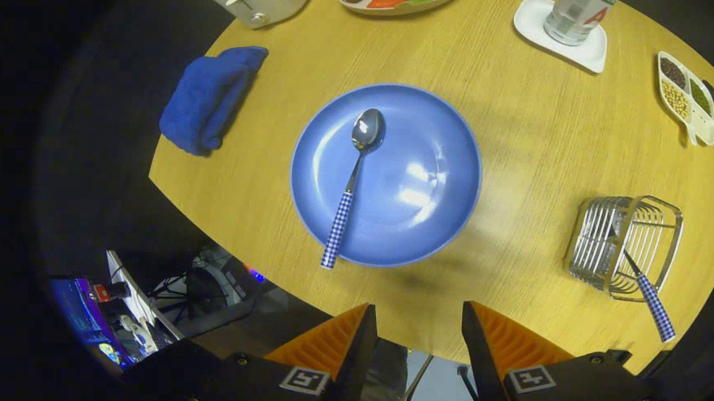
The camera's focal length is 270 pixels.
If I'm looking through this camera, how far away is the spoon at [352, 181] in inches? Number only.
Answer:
11.0
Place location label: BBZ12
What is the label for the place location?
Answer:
BBZ12
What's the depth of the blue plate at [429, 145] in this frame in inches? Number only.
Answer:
10.5
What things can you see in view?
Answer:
Plate, spoon, blue cloth, wire holder, divided dish, white tray, gripper fingers, table
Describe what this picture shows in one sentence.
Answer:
A robot gripper is above a round wooden table that has a blue plate with a spoon on it, a blue cloth, a wire holder with a checked-handle utensil, and a few other dishes.
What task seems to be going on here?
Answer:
The gripper seems to be setting or clearing tableware on a table.
